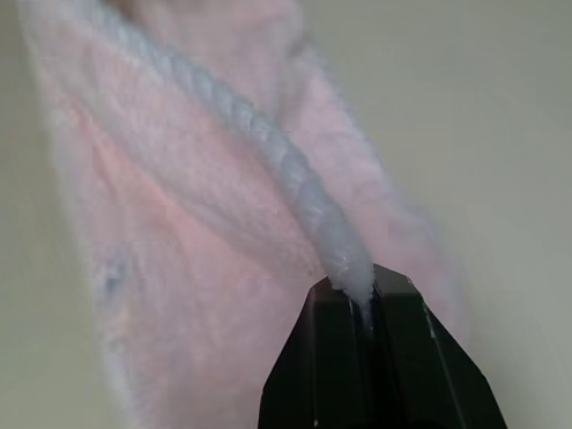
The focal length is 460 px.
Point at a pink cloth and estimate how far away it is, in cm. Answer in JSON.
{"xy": [205, 249], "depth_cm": 13.7}
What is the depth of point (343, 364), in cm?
6.5
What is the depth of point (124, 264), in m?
0.140
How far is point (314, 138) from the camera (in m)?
0.173
